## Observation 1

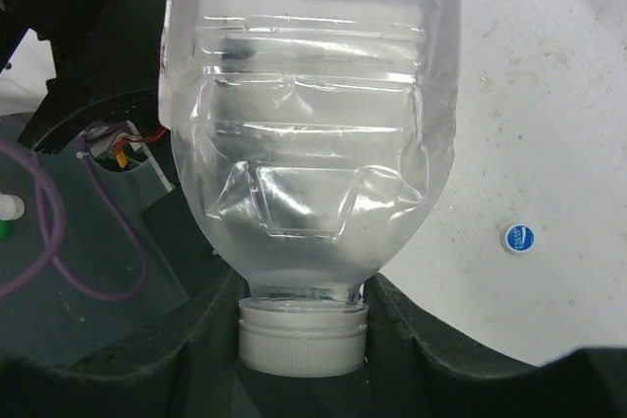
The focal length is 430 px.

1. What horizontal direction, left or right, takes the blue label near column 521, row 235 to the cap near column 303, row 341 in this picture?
left
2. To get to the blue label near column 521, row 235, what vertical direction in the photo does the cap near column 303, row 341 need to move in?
up
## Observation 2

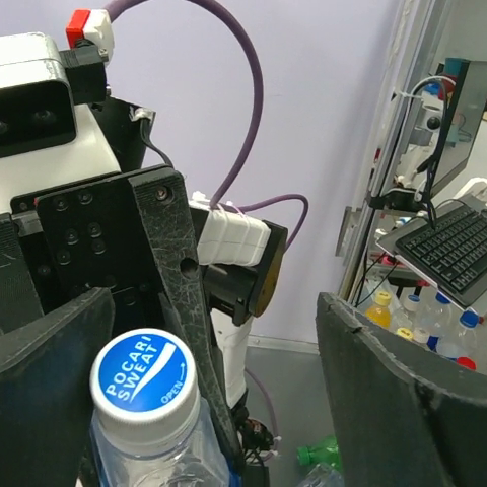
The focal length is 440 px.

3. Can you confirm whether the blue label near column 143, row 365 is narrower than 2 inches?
yes
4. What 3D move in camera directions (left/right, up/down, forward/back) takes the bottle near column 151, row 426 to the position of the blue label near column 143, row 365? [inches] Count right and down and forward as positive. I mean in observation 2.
(-0.1, -0.5, 0.3)
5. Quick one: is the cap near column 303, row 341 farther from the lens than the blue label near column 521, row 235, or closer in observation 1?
closer
